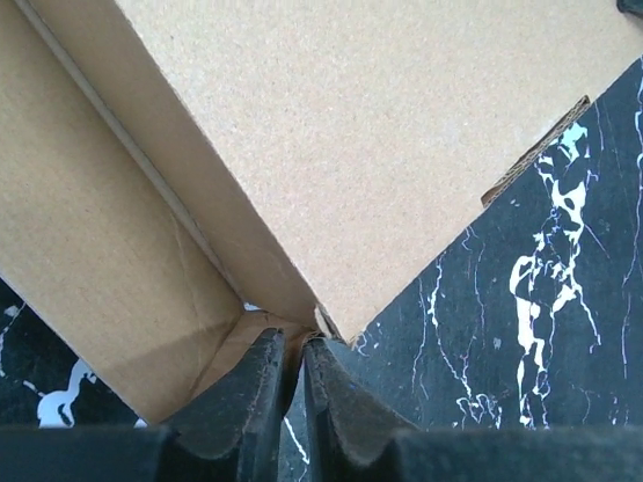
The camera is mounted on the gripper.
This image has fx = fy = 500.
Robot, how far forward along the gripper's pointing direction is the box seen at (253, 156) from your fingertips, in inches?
0.5 in.
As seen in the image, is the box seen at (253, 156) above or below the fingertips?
Above.
